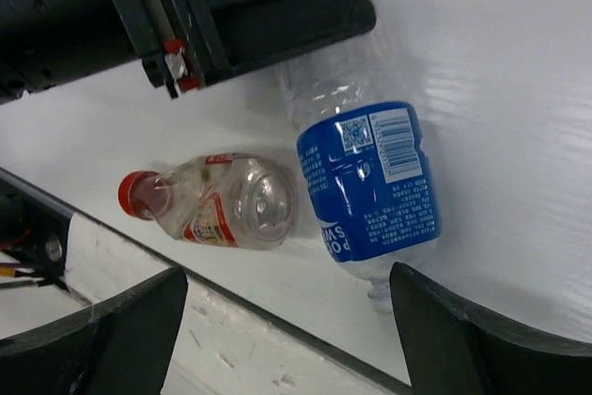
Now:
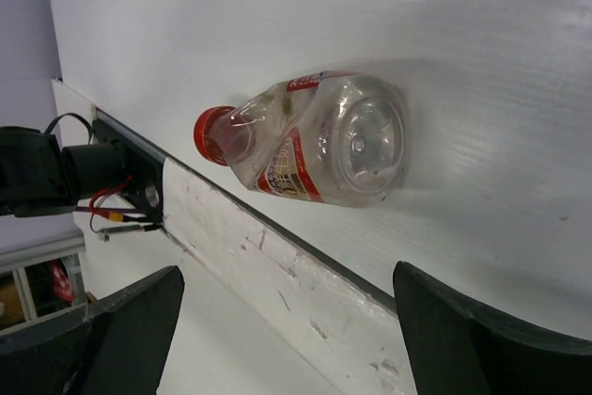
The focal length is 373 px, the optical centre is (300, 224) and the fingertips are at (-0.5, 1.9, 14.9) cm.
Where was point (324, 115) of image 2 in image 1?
[239, 184]
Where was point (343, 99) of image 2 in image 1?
[251, 174]
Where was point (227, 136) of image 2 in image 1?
[153, 196]
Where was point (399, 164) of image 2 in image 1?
[290, 219]
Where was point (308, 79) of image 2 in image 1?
[223, 157]
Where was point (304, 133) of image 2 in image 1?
[224, 196]
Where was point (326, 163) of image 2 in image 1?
[241, 218]
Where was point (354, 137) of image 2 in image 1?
[259, 200]
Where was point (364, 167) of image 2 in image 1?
[266, 221]
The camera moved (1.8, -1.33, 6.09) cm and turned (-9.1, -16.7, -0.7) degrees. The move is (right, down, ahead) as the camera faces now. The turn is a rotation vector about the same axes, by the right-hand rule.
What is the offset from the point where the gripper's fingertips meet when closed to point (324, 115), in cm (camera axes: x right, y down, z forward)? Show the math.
Match in image 1: (239, 184)
Lens distortion: small
With the camera's turn undone = (239, 184) rotated by (9.1, 16.7, 0.7) degrees = (349, 122)
Disparity in x = 349 - 324 = 25 px
Pixels from centre = 349 - 300 = 49 px
Depth = (focal length * move right - pixels from centre * move ahead) / disparity = (373 * 1.8 - 49 * 6.09) / 25 = (671.4 - 298.41) / 25 = 372.99 / 25 = 14.9 cm
Right of the camera = (x - centre x) * depth / focal length = (324 - 300) * 14.9 / 373 = 1.0 cm
Down from the camera = (y - centre y) * depth / focal length = (115 - 224) * 14.9 / 373 = -4.4 cm
From the fingertips = (right, down, depth) - fingertips = (1.0, -4.4, 14.9) - (-0.5, 1.9, 14.9) = (1.5, -6.3, 0.0) cm
Between the fingers? no
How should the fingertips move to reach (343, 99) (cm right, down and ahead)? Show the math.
Match in image 1: (251, 174)
Lens distortion: small
With the camera's turn undone = (251, 174) rotated by (9.1, 16.7, 0.7) degrees = (362, 111)
Disparity in x = 362 - 343 = 19 px
Pixels from centre = 362 - 300 = 62 px
Depth = (focal length * move right - pixels from centre * move ahead) / disparity = (373 * 1.8 - 62 * 6.09) / 19 = (671.4 - 377.58) / 19 = 293.82 / 19 = 15.5 cm
Right of the camera = (x - centre x) * depth / focal length = (343 - 300) * 15.5 / 373 = 1.8 cm
Down from the camera = (y - centre y) * depth / focal length = (99 - 224) * 15.5 / 373 = -5.2 cm
From the fingertips = (right, down, depth) - fingertips = (1.8, -5.2, 15.5) - (-0.5, 1.9, 14.9) = (2.3, -7.1, 0.6) cm
Between the fingers? no
